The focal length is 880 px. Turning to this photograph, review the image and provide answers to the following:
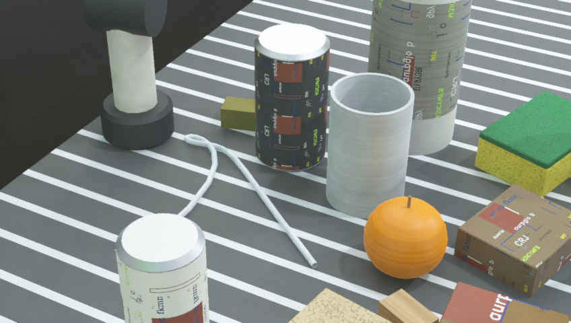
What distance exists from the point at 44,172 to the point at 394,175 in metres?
0.319

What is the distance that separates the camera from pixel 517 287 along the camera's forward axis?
67.8 centimetres

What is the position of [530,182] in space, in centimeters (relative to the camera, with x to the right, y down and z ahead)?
(21.7, 1.9, 77.5)

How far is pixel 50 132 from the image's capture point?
1.036 meters

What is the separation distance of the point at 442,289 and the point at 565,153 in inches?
7.35

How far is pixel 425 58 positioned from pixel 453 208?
13.5 centimetres

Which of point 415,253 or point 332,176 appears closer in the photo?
point 415,253

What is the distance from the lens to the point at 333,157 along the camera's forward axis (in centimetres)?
73.8

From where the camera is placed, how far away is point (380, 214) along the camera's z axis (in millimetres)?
670

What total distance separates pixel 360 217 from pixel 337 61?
283 millimetres

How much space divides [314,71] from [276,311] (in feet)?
0.698

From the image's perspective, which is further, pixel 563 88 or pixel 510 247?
pixel 563 88

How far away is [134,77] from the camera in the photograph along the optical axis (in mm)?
801

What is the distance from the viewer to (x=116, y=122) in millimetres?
815

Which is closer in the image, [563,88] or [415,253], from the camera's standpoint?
[415,253]

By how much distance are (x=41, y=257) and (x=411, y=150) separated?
34.9 cm

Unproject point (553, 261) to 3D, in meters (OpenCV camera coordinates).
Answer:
(0.208, 0.077, 0.679)

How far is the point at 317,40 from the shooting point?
0.759m

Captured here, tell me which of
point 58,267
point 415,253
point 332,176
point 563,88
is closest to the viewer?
point 415,253

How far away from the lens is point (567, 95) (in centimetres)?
92.8

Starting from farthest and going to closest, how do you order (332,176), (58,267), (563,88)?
(563,88) → (332,176) → (58,267)

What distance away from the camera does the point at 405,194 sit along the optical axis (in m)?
0.781

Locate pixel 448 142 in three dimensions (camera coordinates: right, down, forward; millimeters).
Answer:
(157, -18, 846)
